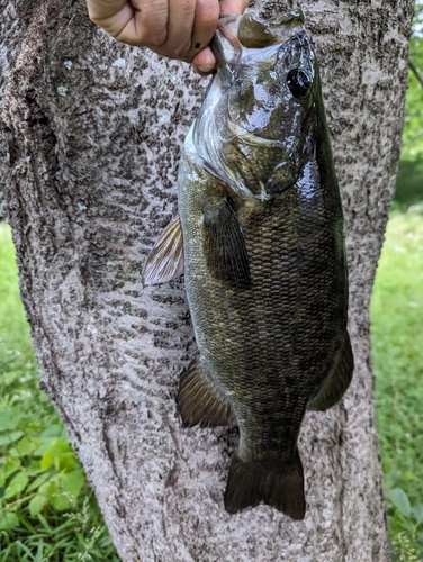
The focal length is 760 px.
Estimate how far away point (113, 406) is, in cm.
68.9
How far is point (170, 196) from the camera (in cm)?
64.1
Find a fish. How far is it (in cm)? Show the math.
Pixel: (260, 257)
Edges: (251, 15), (269, 505)
Size in the image = √((269 − 251)² + (505 − 15)²) = 490 px
Physical size ≈ 38.0 cm
Distance = focal length × physical size ÷ size in the image = 760 × 38.0 ÷ 490 = 58.9 cm
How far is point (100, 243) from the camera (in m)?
0.66
